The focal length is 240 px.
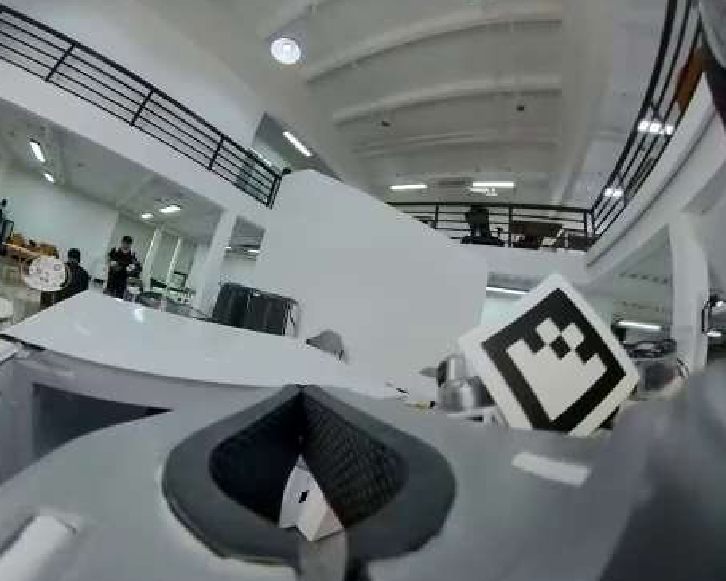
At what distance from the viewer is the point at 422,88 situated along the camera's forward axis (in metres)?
4.120

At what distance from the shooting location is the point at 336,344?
315.9 cm

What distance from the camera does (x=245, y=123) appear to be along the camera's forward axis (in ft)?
11.839

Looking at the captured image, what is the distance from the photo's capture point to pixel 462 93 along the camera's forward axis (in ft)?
12.772

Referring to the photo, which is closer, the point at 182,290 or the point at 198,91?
the point at 198,91

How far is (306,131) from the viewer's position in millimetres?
4729

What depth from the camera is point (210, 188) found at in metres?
3.244

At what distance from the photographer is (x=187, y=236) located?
5029mm

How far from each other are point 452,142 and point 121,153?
6.586 meters

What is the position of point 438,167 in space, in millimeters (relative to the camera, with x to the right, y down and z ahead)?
(2234, -3369, 6351)

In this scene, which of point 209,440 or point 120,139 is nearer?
point 209,440

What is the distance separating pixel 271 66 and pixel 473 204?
198.94 inches

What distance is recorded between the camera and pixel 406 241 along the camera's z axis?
3.113m

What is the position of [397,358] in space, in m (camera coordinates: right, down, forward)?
(0.412, 0.801, 2.848)

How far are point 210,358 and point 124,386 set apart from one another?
0.101 meters

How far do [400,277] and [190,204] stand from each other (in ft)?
12.497

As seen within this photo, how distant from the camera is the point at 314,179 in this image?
3.922m

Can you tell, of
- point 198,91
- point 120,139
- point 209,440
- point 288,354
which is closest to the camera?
point 209,440

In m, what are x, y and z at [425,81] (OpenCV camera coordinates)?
(1.495, -4.128, 3.954)

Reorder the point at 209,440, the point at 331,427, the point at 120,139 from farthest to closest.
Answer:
1. the point at 120,139
2. the point at 331,427
3. the point at 209,440

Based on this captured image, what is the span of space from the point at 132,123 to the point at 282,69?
11.414 feet

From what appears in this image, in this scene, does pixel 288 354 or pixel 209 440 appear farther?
pixel 288 354

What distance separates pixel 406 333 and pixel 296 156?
16.267 feet
